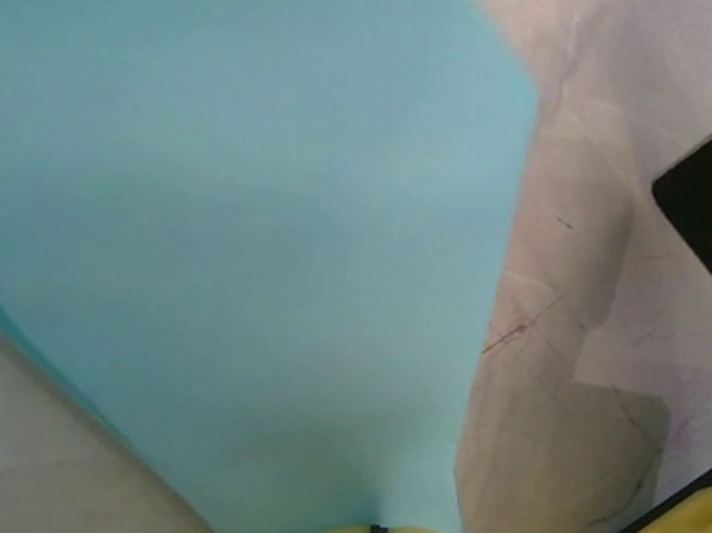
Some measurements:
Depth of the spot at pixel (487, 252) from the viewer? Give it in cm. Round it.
Around 11 cm.
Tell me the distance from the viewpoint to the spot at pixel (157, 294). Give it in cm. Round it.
Around 8 cm.
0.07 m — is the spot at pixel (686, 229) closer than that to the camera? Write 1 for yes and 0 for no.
0
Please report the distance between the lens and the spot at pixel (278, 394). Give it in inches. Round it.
Around 3 in.
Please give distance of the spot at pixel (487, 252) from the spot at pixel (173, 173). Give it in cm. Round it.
Around 6 cm.
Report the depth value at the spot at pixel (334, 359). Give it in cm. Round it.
Around 9 cm.
